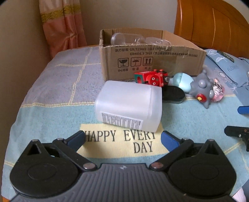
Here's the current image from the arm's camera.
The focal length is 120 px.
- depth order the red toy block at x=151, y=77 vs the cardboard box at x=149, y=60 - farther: cardboard box
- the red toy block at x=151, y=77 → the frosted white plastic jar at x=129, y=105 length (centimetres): 7
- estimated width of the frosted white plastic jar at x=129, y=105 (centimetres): 8
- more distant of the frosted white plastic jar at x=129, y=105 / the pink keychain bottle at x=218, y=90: pink keychain bottle
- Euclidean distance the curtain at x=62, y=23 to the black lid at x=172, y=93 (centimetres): 62
